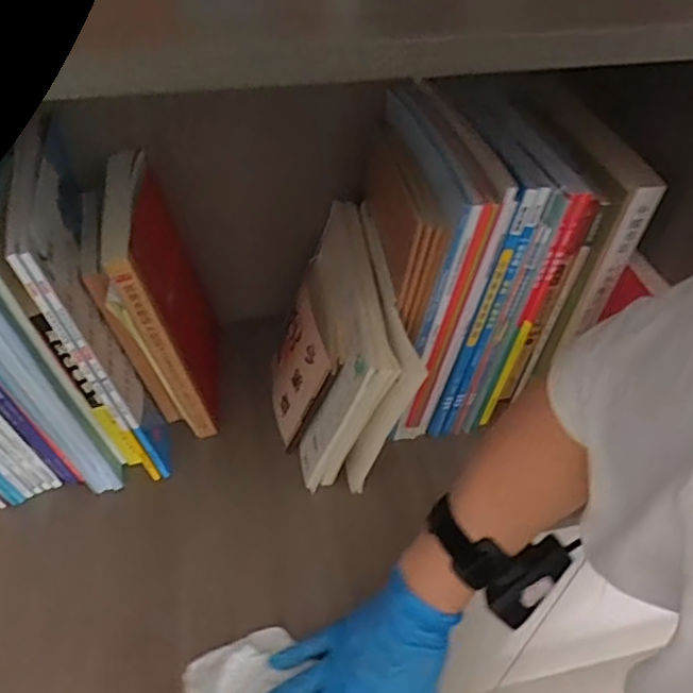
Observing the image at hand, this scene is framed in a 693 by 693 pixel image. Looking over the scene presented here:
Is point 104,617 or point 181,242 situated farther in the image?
point 181,242

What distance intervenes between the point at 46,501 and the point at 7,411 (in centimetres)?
11.3

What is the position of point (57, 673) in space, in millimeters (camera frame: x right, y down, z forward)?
(-229, 259, 485)

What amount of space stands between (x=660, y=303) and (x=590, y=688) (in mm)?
946

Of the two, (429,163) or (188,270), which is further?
(188,270)

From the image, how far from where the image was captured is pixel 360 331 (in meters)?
0.52

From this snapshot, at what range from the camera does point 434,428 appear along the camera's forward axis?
0.63 metres

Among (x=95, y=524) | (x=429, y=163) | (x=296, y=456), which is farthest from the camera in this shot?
(x=296, y=456)

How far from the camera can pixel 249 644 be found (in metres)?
0.48

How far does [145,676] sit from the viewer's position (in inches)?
18.74

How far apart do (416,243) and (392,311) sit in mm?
67

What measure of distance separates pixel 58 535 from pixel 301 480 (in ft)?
0.74

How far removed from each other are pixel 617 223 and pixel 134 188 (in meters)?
0.41

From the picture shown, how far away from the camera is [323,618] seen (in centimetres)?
52.1

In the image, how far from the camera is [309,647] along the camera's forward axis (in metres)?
0.48

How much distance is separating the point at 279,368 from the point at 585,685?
793 mm

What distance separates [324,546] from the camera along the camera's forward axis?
0.56 metres

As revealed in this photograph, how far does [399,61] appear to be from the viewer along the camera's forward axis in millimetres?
274

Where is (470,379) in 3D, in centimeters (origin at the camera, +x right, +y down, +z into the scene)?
(11.8, 3.2, 58.0)

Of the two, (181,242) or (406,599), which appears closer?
(406,599)

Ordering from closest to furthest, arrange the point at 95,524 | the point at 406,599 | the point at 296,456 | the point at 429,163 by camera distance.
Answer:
the point at 406,599 < the point at 429,163 < the point at 95,524 < the point at 296,456

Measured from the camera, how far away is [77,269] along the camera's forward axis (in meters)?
0.49

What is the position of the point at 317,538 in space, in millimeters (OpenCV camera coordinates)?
(-27, 177, 566)
